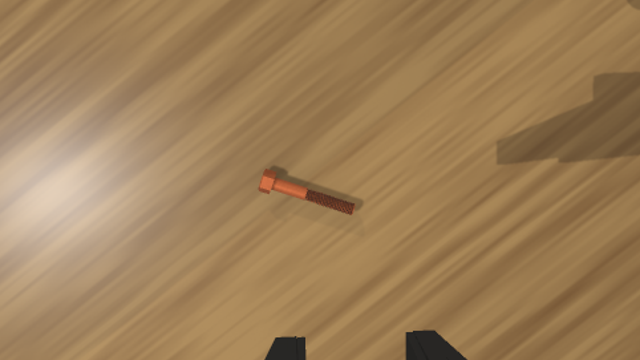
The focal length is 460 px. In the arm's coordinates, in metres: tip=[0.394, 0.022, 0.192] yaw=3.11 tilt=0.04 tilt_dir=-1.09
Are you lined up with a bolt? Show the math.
Bolt: pixel (303, 193)
Where the gripper would land: (325, 209)
Error right in the image ≈ -0.010 m
Error up in the image ≈ 0.009 m
Image right, in the arm's axes = (cos(yaw), sin(yaw)) = (cos(3.11), sin(3.11)) = (-1.000, 0.032)
Image up, in the arm's axes = (-sin(yaw), cos(yaw)) = (-0.032, -1.000)
Move = error right × image right + error up × image up = -0.010 × (-1.000, 0.032) + 0.009 × (-0.032, -1.000) = (0.010, -0.009) m
New position = tip + move = (0.394, 0.022) + (0.010, -0.009) = (0.404, 0.013) m
Length of the move = √(0.010² + (-0.009)²) = 0.013 m
Lined up (within 0.02 m)? 0.013 < 0.02, so yes
